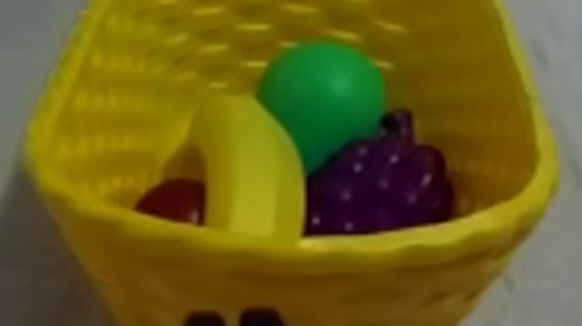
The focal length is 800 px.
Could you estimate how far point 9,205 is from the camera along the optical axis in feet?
1.280

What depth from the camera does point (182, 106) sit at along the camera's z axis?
427mm

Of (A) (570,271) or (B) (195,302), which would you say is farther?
(A) (570,271)

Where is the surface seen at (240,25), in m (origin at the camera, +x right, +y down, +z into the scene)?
(-0.027, -0.074, 0.426)

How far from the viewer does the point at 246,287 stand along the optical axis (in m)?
0.229

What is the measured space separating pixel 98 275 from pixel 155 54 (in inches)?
6.76

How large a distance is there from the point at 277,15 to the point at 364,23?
0.047m

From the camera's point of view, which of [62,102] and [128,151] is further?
[128,151]

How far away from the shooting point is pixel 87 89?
0.325m

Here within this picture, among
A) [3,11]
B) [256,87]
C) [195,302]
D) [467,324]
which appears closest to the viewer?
[195,302]

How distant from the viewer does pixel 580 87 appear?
1.588ft

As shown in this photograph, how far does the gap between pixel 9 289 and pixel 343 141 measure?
0.170 m

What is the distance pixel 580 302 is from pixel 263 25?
218 millimetres

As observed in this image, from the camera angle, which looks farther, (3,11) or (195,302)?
(3,11)

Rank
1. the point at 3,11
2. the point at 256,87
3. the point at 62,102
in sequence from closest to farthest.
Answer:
the point at 62,102 → the point at 256,87 → the point at 3,11

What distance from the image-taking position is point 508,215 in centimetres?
23.2

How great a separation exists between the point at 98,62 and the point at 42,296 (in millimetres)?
108

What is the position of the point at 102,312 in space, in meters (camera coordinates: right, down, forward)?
(-0.082, 0.066, 0.338)

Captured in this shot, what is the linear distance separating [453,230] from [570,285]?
164 mm

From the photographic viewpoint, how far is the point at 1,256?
36.4cm

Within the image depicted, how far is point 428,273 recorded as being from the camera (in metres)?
0.228

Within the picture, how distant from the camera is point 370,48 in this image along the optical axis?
1.386 feet

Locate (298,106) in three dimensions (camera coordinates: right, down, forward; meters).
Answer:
(0.003, -0.027, 0.378)
